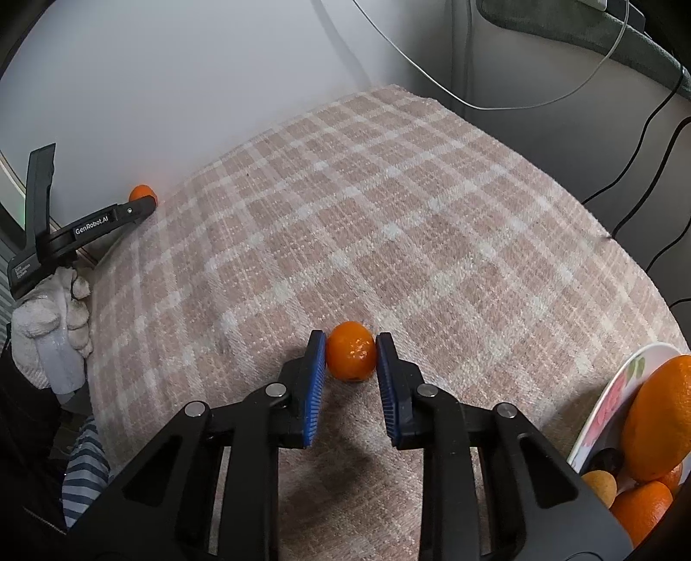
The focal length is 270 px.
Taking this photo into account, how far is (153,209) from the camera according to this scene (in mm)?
220

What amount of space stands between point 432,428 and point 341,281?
10.4 centimetres

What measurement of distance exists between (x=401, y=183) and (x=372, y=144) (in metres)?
0.061

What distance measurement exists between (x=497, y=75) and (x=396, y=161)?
27.1 cm

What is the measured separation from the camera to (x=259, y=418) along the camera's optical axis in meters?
0.064

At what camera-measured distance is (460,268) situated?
148mm

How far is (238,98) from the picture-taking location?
0.744 ft

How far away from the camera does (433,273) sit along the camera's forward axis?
149 mm

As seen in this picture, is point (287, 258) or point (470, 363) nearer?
point (470, 363)

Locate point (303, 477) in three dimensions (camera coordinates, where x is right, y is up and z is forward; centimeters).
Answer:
(-2.2, -10.0, 10.0)

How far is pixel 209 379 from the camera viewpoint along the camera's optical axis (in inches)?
5.19

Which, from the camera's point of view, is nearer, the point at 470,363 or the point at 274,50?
the point at 470,363

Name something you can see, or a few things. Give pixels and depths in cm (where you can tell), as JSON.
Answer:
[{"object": "checked cloth", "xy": [388, 237], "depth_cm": 16.6}, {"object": "flowered plate", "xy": [604, 414]}, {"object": "smaller mandarin", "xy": [350, 356], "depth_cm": 11.2}]

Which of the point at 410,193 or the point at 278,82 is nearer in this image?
the point at 410,193

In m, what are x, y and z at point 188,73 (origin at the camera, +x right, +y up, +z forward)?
(-0.161, 0.201, 0.172)

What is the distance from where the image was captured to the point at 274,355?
136 millimetres

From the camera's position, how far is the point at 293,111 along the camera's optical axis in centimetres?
27.5

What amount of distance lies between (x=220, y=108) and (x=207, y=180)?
0.278 ft
